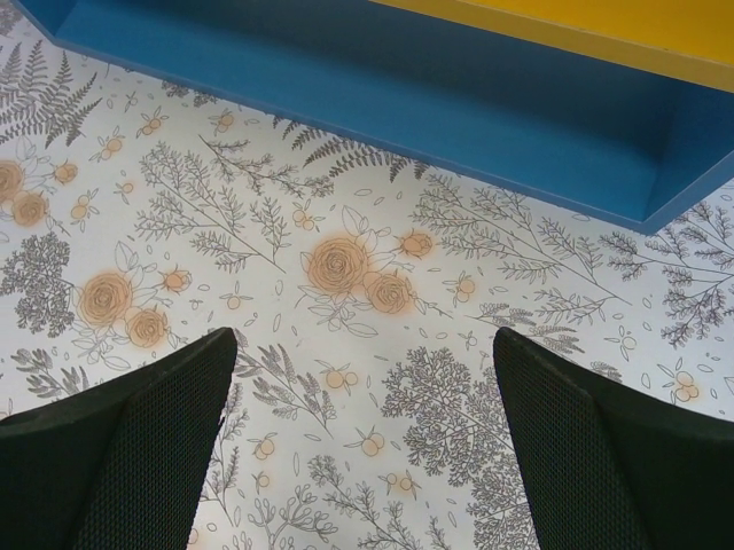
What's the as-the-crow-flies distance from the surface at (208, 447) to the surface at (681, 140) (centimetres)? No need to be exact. 32 centimetres
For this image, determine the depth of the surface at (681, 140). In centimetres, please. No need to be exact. 28 centimetres
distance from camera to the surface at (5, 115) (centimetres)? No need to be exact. 38 centimetres
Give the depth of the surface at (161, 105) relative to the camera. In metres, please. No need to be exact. 0.37 metres
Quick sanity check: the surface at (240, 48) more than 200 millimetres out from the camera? yes
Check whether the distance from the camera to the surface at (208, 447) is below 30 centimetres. yes
